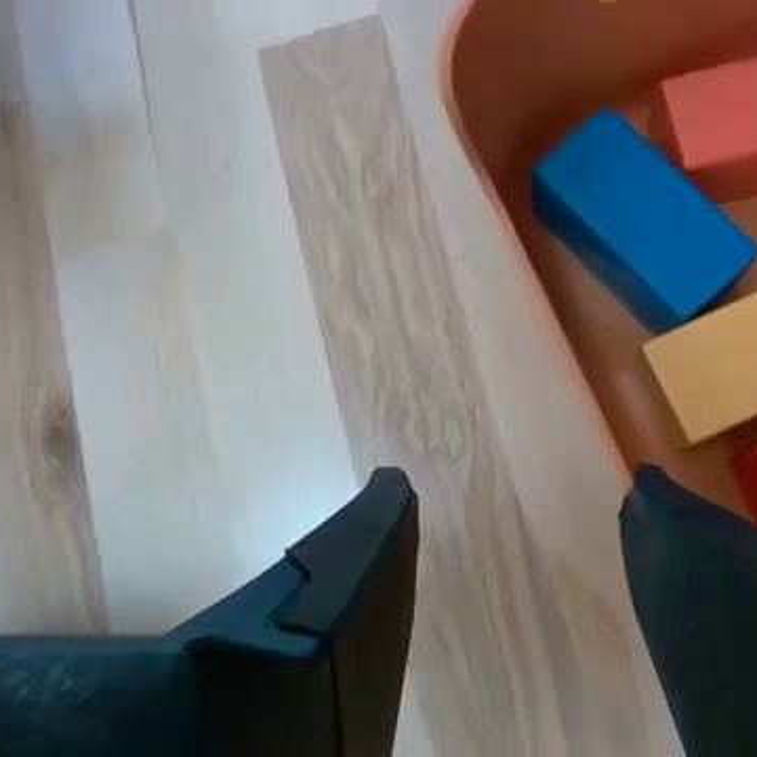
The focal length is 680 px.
Length of the blue block at x=655, y=240 (longest side)? It comes to about 6.0 cm.
To grasp the blue block at x=655, y=240, what opening width is needed? About 3.5 cm.
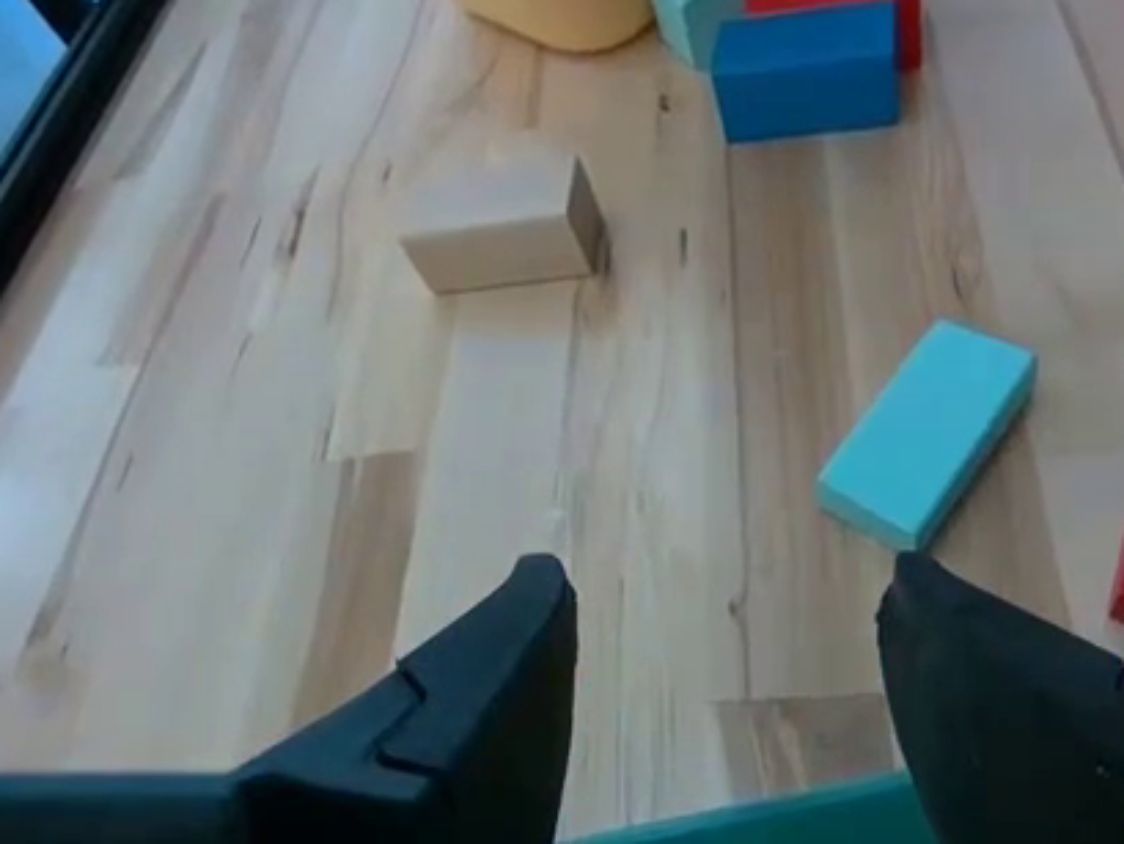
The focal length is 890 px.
Length of the plain wooden block at x=504, y=221 (longest side)? It comes to about 6.6 cm.
To grasp the plain wooden block at x=504, y=221, what opening width is needed? About 4.1 cm.
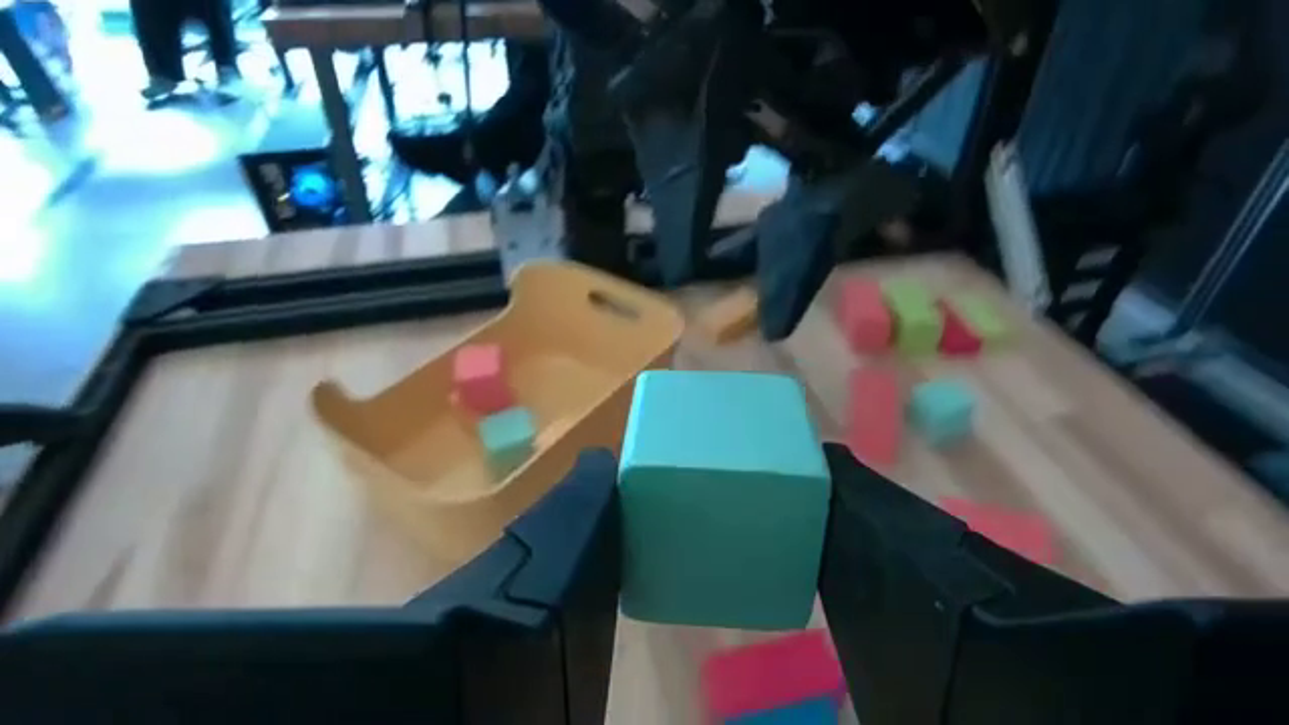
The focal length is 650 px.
To grasp the small teal block at x=941, y=401, what opening width is needed? About 4.0 cm.
